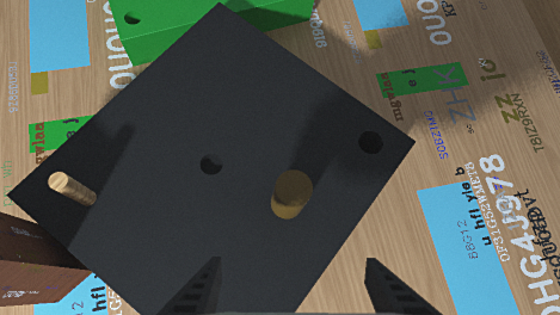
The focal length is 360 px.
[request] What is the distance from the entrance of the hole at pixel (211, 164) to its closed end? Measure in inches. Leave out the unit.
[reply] 0.3
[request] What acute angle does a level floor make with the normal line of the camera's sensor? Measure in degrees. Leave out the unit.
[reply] 69
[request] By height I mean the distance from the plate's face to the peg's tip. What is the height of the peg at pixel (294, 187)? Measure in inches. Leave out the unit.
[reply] 1.6
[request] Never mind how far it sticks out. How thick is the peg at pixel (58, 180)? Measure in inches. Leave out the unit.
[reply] 0.4
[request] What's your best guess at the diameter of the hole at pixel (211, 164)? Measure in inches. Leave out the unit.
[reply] 0.6
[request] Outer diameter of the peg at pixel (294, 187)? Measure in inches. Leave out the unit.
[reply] 0.9
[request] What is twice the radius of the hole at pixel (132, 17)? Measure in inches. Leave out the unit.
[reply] 0.6
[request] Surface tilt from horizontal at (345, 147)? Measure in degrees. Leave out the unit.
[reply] 0
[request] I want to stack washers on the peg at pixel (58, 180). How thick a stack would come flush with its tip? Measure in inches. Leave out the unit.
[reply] 1.6
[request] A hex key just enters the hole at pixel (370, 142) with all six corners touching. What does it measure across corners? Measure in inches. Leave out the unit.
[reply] 0.7
